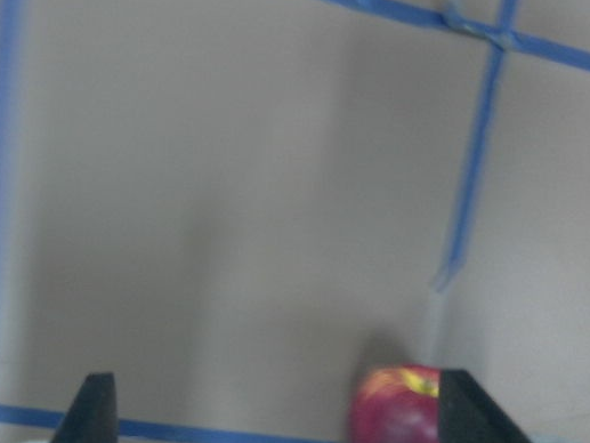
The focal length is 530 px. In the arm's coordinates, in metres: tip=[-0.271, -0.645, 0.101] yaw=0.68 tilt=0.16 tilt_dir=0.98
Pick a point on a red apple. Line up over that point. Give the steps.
Red apple: pixel (393, 421)
Spot straight below the gripper: (223, 288)
Gap right in the image: about 0.082 m
Gap up in the image: about -0.067 m
Image right, in the arm's axes = (cos(yaw), sin(yaw)) = (cos(0.68), sin(0.68)) = (0.778, 0.629)
Image up, in the arm's axes = (-sin(yaw), cos(yaw)) = (-0.629, 0.778)
Move = gap right * image right + gap up * image up = 0.082 * (0.778, 0.629) + (-0.067) * (-0.629, 0.778) = (0.106, -0.001) m
Target = tip + move = (-0.271, -0.645) + (0.106, -0.001) = (-0.165, -0.646) m
Length of the move = sqrt(0.106^2 + (-0.001)^2) = 0.106 m
Lined up before the move (within 0.02 m)? 0.106 >= 0.02, so no
